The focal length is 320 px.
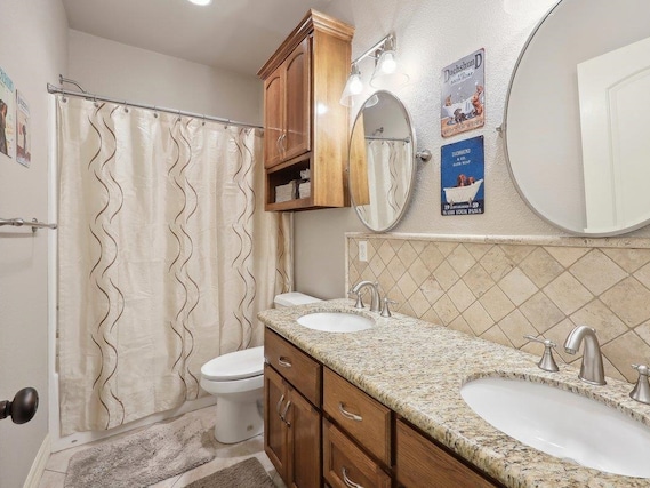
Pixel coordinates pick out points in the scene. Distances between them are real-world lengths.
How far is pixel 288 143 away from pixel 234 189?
609 millimetres

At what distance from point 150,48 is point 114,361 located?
2235 millimetres

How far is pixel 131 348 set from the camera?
196cm

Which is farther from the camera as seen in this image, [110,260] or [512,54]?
[110,260]

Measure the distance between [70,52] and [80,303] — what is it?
1738 millimetres

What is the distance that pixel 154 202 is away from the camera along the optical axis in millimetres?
2026

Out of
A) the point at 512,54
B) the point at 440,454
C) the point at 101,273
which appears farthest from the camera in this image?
the point at 101,273

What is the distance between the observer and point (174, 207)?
2101 mm

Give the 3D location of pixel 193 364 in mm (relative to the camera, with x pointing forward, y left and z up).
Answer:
(2162, 893, -816)

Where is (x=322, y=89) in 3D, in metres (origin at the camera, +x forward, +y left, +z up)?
(1.70, 0.01, 0.83)

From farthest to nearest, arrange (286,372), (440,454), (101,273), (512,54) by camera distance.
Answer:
(101,273), (286,372), (512,54), (440,454)

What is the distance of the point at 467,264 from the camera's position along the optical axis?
1.18 m

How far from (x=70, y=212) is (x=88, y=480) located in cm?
139

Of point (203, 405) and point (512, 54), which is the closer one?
point (512, 54)

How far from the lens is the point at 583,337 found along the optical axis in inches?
28.8

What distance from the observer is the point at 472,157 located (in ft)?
3.83

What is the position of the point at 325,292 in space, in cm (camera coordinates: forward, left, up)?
(211, 0, -32)

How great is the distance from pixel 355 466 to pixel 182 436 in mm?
1486

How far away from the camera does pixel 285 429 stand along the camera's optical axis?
130 centimetres

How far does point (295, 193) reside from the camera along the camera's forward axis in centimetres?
201

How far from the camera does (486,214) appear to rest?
1135mm

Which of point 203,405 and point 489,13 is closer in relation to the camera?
point 489,13

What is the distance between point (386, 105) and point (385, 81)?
130 millimetres
